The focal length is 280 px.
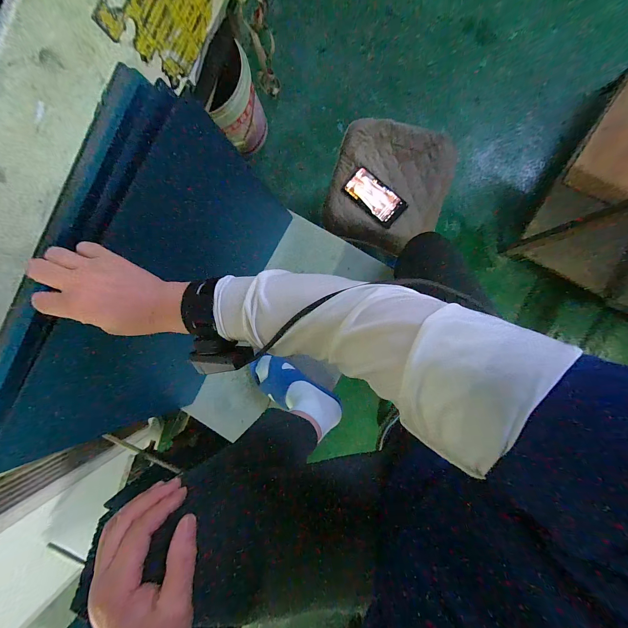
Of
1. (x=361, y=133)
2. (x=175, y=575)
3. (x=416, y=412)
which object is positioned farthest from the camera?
(x=361, y=133)

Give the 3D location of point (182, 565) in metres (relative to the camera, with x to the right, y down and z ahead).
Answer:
(-0.116, 0.222, 0.251)

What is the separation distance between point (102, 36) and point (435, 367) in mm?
467

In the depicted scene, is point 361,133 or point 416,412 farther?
point 361,133

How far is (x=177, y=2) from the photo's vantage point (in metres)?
0.355

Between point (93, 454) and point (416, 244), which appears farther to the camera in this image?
point (93, 454)

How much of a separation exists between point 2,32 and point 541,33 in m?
0.861

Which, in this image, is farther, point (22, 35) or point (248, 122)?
point (248, 122)

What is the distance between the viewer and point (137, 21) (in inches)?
12.93

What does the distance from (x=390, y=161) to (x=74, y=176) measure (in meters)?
0.684

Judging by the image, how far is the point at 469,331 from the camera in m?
0.173

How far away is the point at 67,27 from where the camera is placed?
0.277 m

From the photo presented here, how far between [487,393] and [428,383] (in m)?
0.032

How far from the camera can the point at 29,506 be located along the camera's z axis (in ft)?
2.707

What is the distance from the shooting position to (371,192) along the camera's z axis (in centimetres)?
74.8

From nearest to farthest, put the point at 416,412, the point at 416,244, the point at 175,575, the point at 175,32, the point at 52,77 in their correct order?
the point at 416,412
the point at 175,575
the point at 52,77
the point at 175,32
the point at 416,244

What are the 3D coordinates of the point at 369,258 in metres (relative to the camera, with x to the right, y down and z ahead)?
(0.134, -0.134, 0.680)

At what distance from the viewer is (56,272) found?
11.55 inches

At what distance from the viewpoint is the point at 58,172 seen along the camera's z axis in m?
0.337

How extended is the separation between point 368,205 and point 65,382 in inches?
29.47

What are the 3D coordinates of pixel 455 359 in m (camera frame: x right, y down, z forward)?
(0.081, 0.026, 0.164)

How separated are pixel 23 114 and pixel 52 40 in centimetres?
7.5

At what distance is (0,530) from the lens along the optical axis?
2.525 feet
